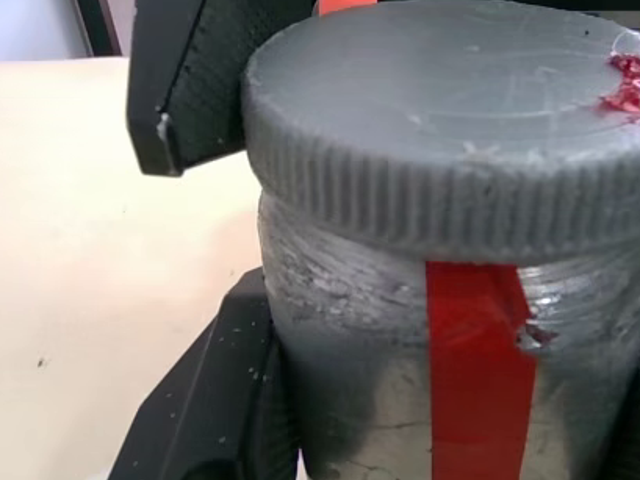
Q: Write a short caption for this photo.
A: Gripper around a scuffed, grey-lidded jar
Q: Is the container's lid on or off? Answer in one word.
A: On
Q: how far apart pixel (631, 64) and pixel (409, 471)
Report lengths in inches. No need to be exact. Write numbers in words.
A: Two inches
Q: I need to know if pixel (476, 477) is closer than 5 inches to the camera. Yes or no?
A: Yes
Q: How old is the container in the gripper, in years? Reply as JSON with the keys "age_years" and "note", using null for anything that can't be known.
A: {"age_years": null, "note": "The photo can't show how old the container is."}
